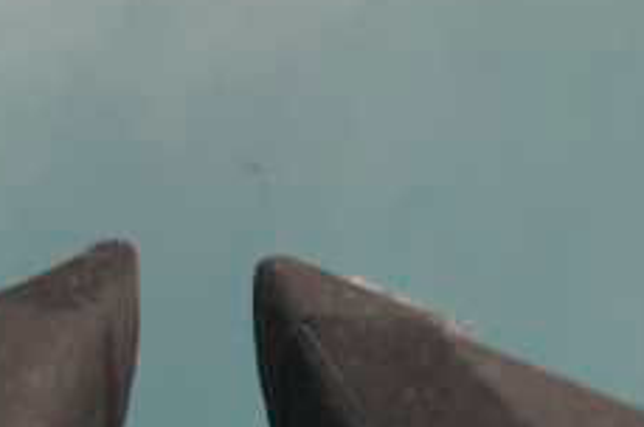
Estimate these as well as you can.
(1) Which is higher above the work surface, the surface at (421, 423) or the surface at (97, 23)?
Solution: the surface at (421, 423)
